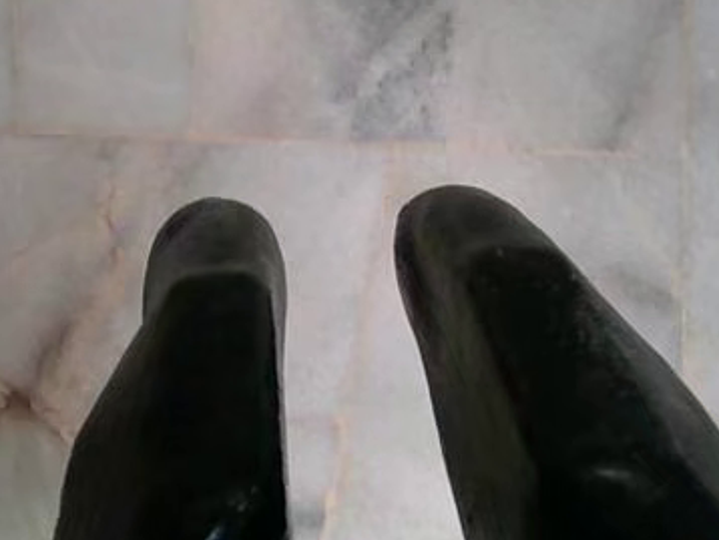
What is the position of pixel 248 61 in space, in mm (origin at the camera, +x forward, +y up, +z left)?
(665, 177, 94)

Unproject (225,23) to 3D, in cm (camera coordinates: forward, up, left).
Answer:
(66.3, 21.0, 11.3)

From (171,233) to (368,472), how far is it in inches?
23.56

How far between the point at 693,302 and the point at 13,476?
58.3 centimetres

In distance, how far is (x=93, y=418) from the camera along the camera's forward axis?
0.218ft

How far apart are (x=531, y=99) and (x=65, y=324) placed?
435 mm

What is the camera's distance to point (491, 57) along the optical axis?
69.7 centimetres

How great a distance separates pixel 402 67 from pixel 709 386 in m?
0.374

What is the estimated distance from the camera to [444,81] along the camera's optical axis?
692 millimetres

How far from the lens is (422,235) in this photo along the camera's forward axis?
0.091 meters

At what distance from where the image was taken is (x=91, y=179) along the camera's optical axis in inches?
25.23

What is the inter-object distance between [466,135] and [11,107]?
38.5 cm

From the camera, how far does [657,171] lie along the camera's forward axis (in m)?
0.717

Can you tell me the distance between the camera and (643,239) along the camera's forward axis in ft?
2.343

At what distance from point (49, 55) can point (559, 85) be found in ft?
1.426

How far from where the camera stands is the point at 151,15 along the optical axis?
652mm

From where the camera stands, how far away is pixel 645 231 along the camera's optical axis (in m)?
0.715

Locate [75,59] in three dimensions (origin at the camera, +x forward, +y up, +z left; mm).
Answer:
(642, 177, 238)
